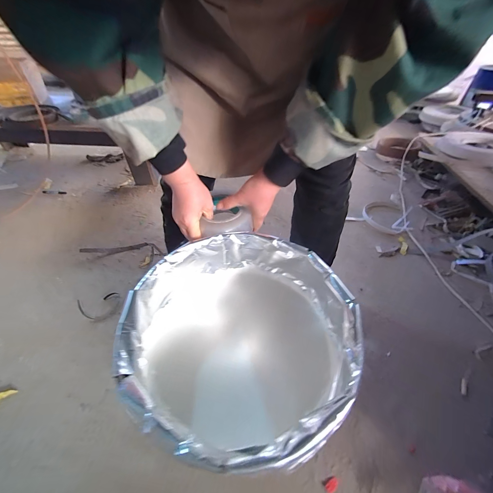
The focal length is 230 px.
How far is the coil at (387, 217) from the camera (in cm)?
106.5
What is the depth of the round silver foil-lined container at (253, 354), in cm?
33.0
